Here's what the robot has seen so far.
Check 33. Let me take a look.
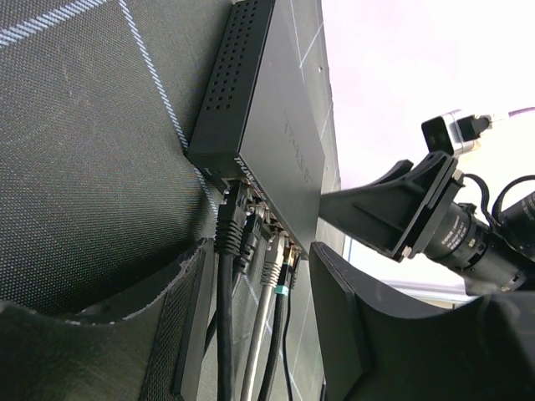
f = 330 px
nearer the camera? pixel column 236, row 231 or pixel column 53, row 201 pixel column 53, row 201
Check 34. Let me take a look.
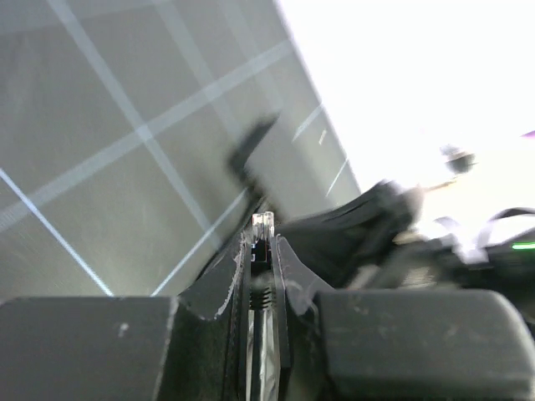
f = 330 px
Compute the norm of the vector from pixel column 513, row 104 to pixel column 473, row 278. 41.5 centimeters
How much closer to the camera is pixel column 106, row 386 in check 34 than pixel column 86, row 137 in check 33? 6.4 centimeters
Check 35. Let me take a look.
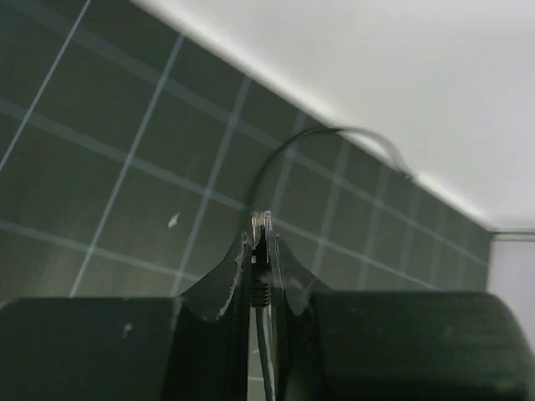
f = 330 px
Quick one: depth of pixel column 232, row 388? 7.2 centimeters
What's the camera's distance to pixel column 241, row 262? 10.9 centimeters
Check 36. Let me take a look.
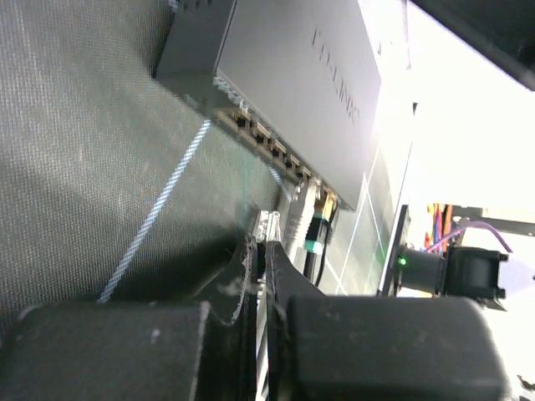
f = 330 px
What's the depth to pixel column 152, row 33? 9.5 centimeters
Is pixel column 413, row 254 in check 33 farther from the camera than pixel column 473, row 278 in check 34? yes
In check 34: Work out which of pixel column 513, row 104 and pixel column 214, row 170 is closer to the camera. pixel column 214, row 170
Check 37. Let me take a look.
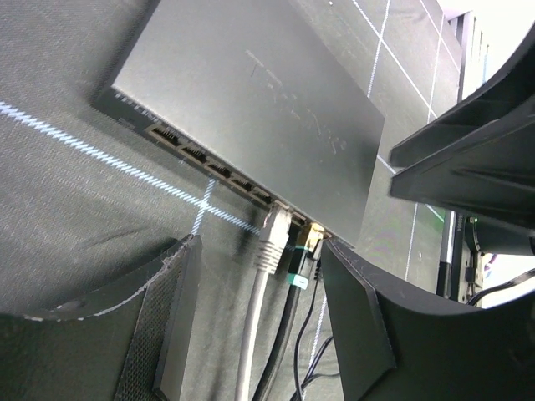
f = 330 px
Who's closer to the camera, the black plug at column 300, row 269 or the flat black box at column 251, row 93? the flat black box
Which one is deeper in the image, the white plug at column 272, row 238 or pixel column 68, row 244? the white plug at column 272, row 238
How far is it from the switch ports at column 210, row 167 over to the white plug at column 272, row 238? 4.8 centimeters
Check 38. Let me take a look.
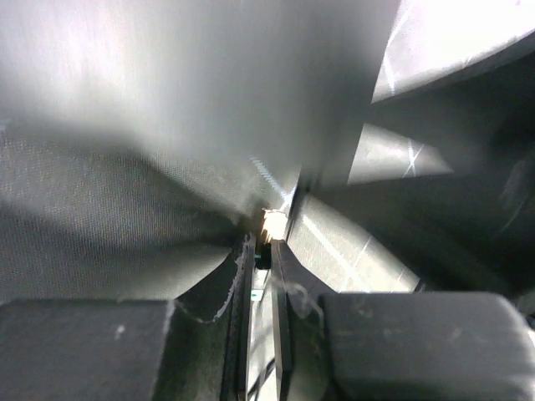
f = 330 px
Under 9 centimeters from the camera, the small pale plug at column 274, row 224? no
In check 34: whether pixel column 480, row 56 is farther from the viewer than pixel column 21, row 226 yes
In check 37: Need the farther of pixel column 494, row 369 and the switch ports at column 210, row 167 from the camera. the switch ports at column 210, row 167
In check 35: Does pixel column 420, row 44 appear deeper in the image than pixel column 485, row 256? no
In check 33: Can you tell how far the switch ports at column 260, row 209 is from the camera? 17.1 centimeters
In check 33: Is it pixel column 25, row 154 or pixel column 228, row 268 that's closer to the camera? pixel column 25, row 154
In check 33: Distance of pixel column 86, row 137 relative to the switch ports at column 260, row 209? 9.5 centimeters
